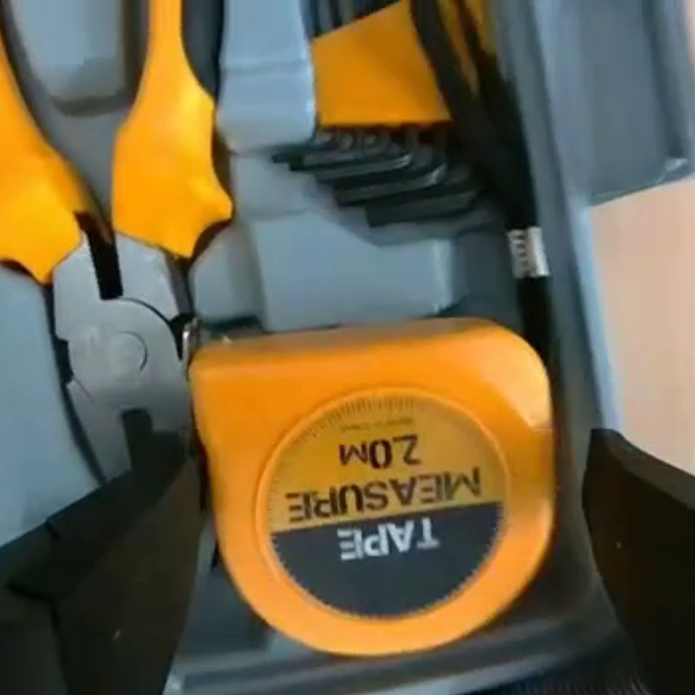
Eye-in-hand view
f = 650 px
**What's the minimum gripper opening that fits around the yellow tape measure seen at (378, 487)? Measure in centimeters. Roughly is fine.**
5

